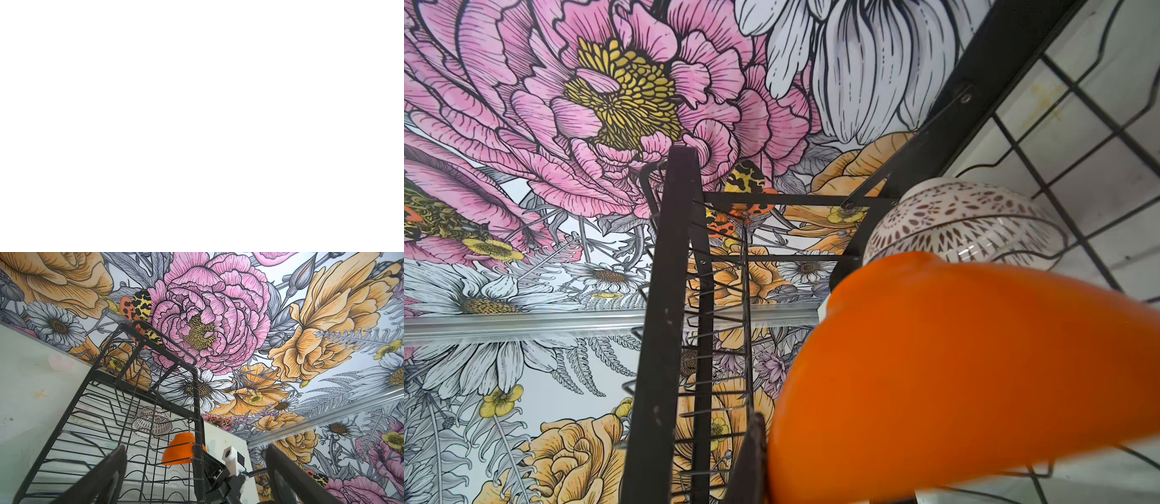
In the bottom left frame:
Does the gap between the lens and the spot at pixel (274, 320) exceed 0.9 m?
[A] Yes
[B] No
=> [B]
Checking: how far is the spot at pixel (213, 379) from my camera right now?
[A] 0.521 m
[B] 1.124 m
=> [A]
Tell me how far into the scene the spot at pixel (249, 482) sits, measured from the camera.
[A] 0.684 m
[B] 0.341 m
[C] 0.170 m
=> [A]
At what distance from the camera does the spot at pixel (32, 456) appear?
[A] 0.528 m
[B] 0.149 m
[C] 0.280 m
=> [C]
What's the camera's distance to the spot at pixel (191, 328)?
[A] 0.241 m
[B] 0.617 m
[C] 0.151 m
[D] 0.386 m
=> [D]
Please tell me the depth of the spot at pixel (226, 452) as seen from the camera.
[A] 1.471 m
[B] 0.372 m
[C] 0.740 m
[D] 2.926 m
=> [B]
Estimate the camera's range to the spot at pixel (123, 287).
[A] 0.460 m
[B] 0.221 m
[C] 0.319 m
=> [C]
